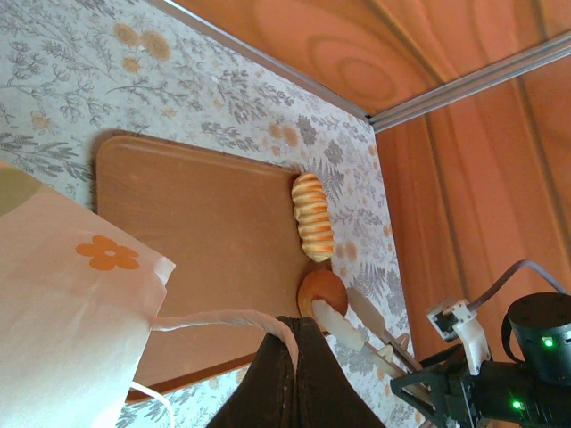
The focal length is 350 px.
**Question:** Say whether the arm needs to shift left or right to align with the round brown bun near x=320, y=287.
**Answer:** right

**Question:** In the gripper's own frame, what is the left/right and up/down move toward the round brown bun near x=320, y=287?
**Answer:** right 4.7 centimetres, down 26.1 centimetres

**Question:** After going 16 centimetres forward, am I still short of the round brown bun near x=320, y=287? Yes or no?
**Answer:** yes

